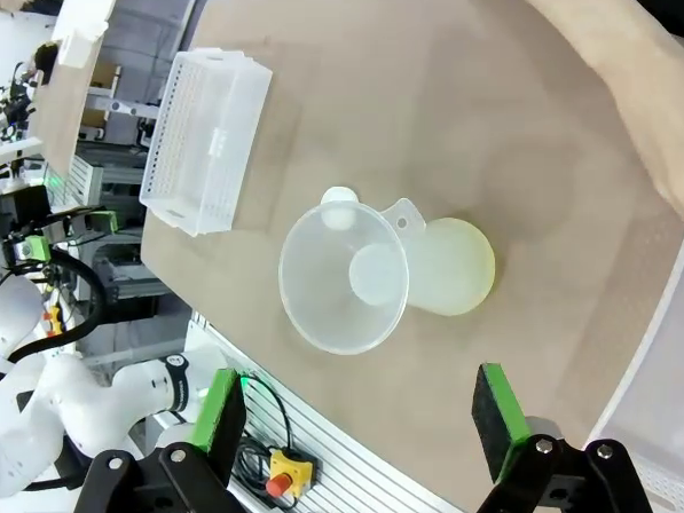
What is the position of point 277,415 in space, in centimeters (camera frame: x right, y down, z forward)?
(-13.1, 32.3, 80.0)

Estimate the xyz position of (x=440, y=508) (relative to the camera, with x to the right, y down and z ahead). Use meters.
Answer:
(0.165, 0.421, 0.592)

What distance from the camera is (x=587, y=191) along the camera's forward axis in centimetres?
36.1

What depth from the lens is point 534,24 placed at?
37.9 cm

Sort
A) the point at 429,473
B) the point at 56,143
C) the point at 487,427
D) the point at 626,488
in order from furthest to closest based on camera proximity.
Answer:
the point at 56,143
the point at 429,473
the point at 487,427
the point at 626,488

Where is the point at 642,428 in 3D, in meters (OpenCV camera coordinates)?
(0.305, 0.173, 0.318)

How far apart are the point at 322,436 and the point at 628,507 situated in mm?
726

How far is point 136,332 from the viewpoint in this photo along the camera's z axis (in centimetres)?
259.0

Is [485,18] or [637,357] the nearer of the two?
[637,357]

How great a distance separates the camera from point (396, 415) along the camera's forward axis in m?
0.49

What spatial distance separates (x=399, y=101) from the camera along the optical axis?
48.2 centimetres

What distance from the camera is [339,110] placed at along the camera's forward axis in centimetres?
53.5

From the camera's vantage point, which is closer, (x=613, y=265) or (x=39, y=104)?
(x=613, y=265)

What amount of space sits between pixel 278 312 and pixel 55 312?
1.53 metres

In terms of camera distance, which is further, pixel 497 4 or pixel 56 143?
pixel 56 143

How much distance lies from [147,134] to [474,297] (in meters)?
2.33

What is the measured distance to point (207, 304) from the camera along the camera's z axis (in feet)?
2.31

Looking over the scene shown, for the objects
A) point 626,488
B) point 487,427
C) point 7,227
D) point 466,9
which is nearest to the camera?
point 626,488

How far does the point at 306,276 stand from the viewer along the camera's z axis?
30.4cm

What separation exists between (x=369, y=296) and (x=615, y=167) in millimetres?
277

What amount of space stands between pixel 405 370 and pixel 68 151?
1.43 m

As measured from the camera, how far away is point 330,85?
542 millimetres
